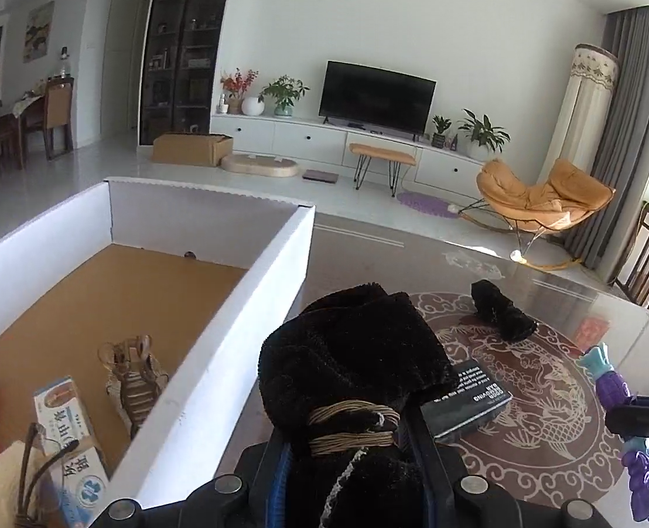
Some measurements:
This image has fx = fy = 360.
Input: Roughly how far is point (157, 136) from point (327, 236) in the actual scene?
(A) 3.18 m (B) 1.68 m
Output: A
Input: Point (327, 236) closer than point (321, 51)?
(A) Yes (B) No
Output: A
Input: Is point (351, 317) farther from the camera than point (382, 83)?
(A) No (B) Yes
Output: A
